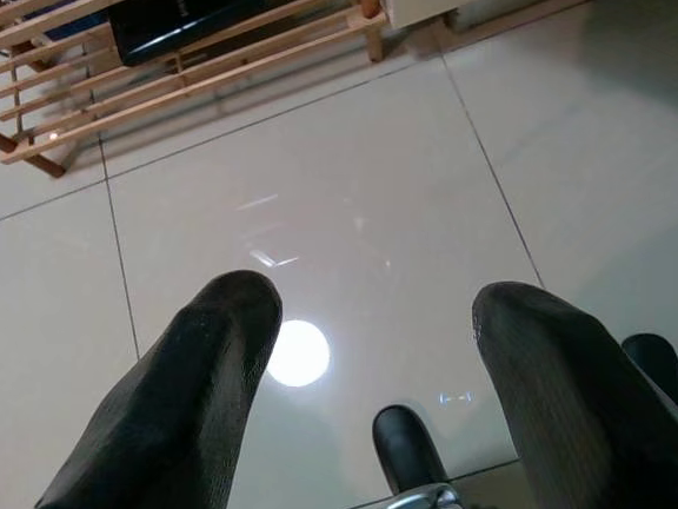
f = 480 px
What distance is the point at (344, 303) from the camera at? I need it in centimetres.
I'd say 70.5 centimetres.
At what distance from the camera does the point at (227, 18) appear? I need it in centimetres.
The depth is 69.5 centimetres.
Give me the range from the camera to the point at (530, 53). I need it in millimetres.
Close to 783 millimetres.
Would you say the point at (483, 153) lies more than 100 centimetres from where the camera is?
No
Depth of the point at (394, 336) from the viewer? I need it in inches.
26.8 inches, roughly.
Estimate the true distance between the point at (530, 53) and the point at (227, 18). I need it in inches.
19.2 inches or so.
